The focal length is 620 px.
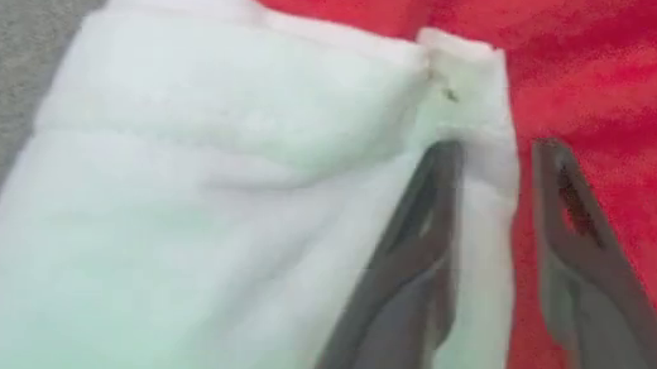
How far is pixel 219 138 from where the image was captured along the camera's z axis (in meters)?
0.101

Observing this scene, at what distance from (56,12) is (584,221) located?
0.362 feet

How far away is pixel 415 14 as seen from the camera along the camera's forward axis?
0.110 m

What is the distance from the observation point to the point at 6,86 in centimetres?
13.3

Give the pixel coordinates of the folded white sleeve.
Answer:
(198,214)

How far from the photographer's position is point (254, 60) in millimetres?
102

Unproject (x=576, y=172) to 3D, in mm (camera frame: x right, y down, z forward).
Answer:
(38, -2, 89)

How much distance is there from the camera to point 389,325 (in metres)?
0.074

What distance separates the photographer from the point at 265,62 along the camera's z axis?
0.335 feet

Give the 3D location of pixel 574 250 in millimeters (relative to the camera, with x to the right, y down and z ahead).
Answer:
(31, 9, 76)

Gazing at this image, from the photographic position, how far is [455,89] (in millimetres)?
106

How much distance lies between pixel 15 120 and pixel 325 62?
64 mm

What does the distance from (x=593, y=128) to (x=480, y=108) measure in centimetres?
2.0

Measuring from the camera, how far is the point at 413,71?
105 millimetres
